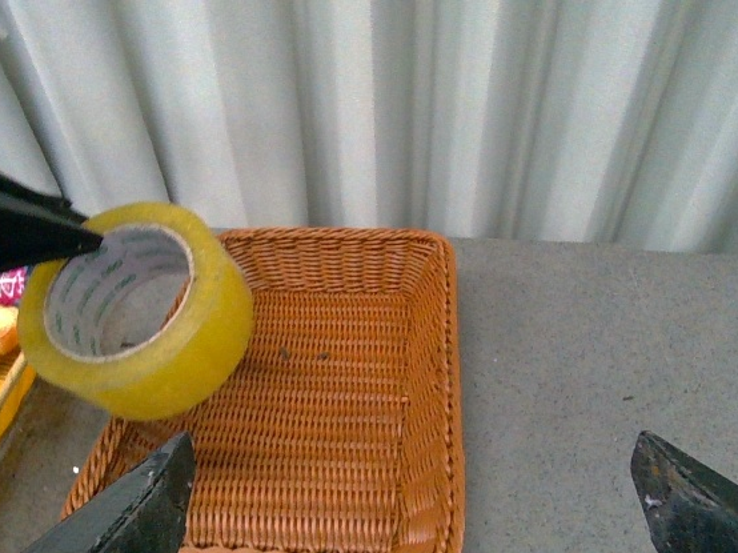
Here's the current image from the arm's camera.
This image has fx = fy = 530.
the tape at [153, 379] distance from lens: 25.3 cm
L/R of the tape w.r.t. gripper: left
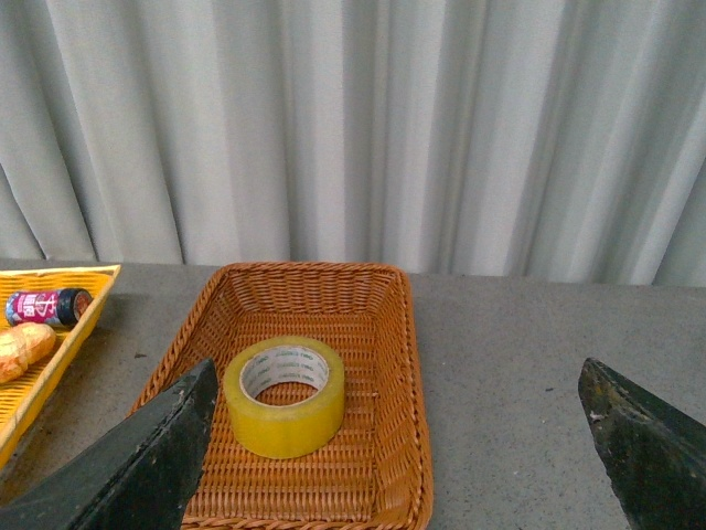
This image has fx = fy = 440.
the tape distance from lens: 36.5 cm
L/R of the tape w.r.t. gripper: left
